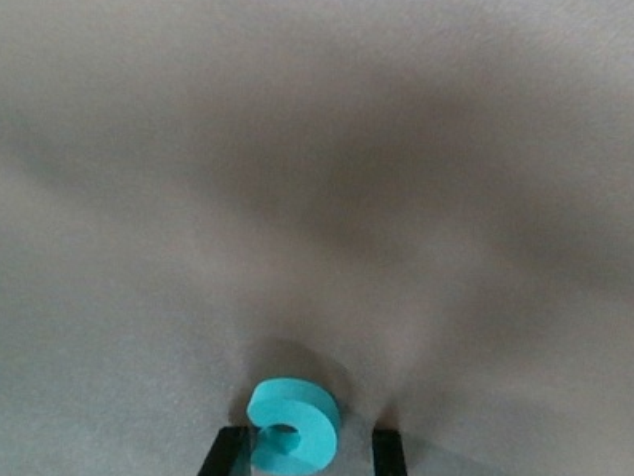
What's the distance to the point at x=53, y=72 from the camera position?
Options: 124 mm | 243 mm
124 mm

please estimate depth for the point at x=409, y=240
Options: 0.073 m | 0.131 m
0.131 m

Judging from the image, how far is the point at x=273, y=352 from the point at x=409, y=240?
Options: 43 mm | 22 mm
43 mm

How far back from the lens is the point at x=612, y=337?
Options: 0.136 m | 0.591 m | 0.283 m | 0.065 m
0.136 m

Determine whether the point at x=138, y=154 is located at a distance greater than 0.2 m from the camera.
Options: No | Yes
No

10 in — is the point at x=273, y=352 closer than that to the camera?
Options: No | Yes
Yes

